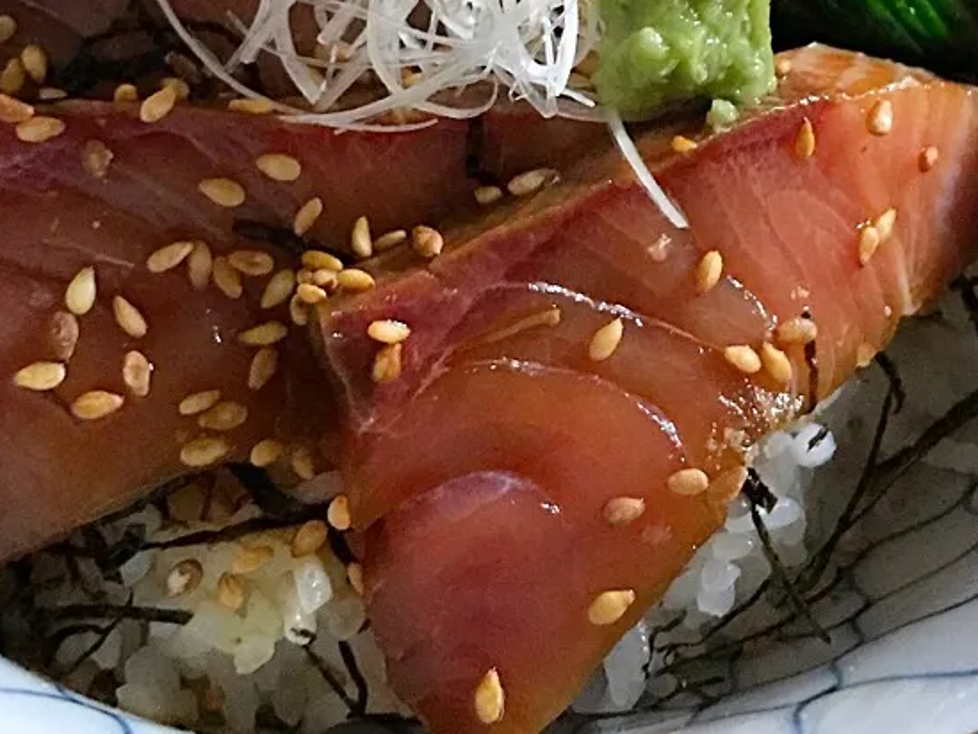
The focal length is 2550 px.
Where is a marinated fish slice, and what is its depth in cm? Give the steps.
Pixel: (720, 284)
Endpoints: (367, 588), (961, 86)
Size in pixels = √((961 - 367)² + (588 - 86)²) = 778 px
True size ≈ 7.1 cm
Distance from the camera = focal length · true size / size in pixels = 2550 · 7.1 / 778 = 23.3 cm
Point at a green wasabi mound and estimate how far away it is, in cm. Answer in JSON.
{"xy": [686, 24], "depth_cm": 23.7}
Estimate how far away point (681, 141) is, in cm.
23.6
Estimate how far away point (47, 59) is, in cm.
24.8
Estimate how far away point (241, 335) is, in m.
0.23
